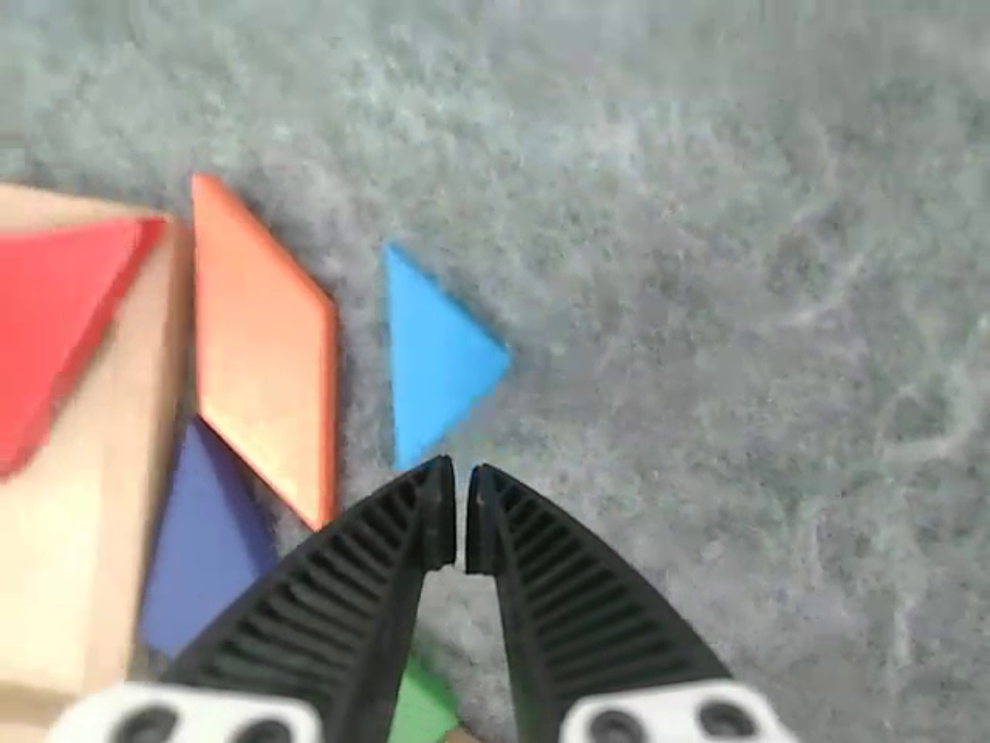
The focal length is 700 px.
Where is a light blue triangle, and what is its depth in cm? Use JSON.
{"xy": [432, 362], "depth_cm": 13.8}
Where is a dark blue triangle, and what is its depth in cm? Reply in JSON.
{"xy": [201, 540], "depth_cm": 14.3}
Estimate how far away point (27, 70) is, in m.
0.141
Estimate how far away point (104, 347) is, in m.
0.141
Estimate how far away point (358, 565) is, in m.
0.098
